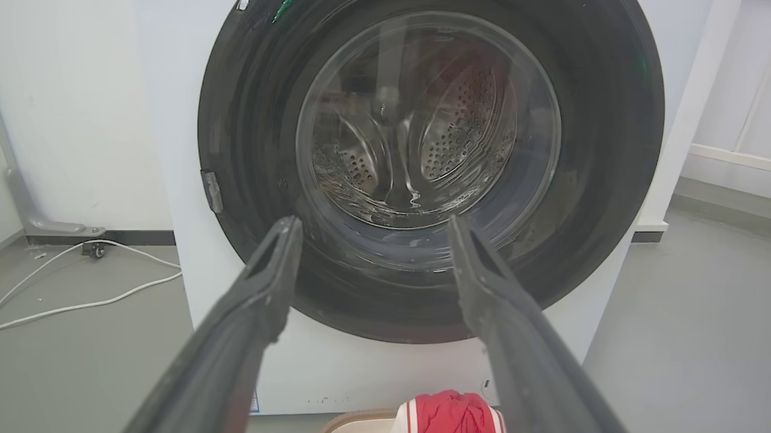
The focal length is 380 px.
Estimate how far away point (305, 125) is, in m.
0.432
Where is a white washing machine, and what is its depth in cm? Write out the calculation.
Pixel: (403, 82)
Opposite edges: (165, 176), (651, 176)
Apparent size = 651 − 165 = 486 px
True size ≈ 54.0 cm
Depth = focal length × true size ÷ apparent size = 380 × 54.0 ÷ 486 = 42.2 cm
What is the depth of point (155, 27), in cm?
36.2
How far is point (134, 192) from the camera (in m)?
1.040
